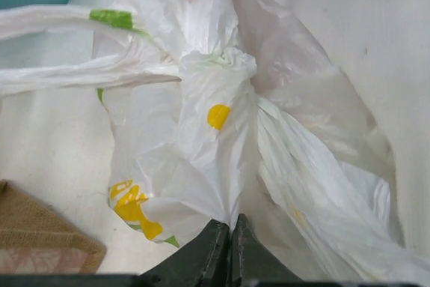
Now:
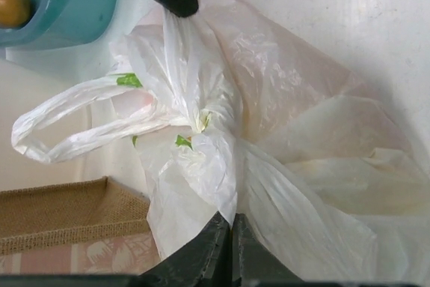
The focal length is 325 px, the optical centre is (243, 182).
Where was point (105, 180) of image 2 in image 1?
[5, 184]
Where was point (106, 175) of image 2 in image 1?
[6, 179]
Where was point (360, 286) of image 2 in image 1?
on the gripper
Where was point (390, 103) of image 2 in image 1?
hidden
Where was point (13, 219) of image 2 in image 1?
out of view
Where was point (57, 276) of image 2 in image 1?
on the gripper
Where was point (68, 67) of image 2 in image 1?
out of view
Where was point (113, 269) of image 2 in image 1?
hidden
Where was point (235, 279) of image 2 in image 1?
on the gripper
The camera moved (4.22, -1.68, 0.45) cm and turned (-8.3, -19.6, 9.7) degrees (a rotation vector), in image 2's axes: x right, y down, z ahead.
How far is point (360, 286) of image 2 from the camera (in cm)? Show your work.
In image 1: it moves with the camera, so can't triangulate
Depth by eye ≈ 3.3 cm
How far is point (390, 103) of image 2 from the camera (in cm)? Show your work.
In image 1: hidden, so can't triangulate
Depth by eye ≈ 22.1 cm
